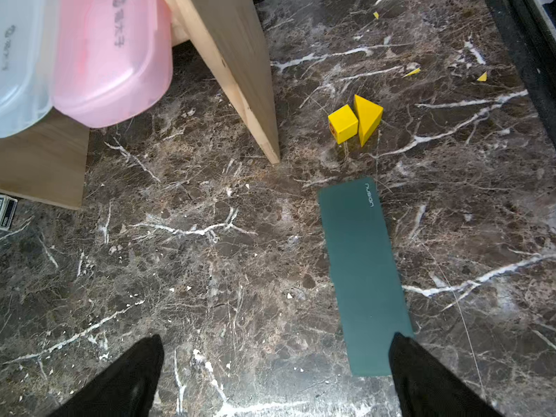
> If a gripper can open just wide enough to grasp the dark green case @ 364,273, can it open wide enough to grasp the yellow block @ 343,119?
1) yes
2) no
1
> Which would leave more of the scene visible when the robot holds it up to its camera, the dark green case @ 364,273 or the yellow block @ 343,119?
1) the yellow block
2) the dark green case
1
